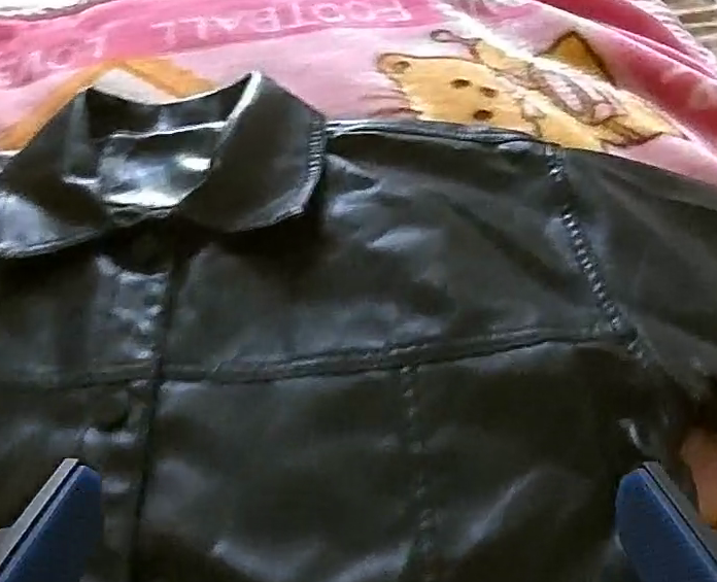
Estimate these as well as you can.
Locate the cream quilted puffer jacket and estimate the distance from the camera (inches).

I can't answer that: there isn't a cream quilted puffer jacket in the photo.

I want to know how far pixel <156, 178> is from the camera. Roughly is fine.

From the lens, pixel <156, 178> is about 13 inches away.

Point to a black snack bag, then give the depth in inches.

I can't answer that: there isn't a black snack bag in the photo.

